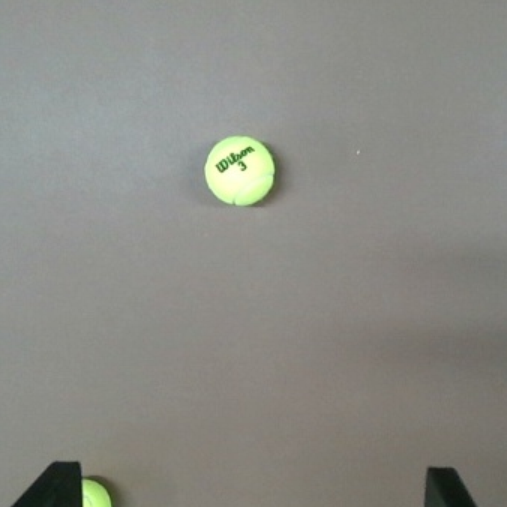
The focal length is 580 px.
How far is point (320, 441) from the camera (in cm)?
65.5
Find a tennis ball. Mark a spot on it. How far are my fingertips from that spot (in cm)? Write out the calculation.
Where the fingertips would meet: pixel (254, 499), depth: about 16.4 cm
Tennis ball: pixel (237, 168), depth: about 55.6 cm
Forward = object depth - fingertip depth = 55.6 - 16.4 = 39.2 cm
Right of the fingertips: about -4.1 cm
Down from the fingertips: about -16.8 cm
Total distance = sqrt(forward^2 + right^2 + down^2) = sqrt(39.2^2 + (-4.1)^2 + (-16.8)^2) = 42.8 cm
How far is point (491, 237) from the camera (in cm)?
61.2
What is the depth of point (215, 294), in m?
0.633
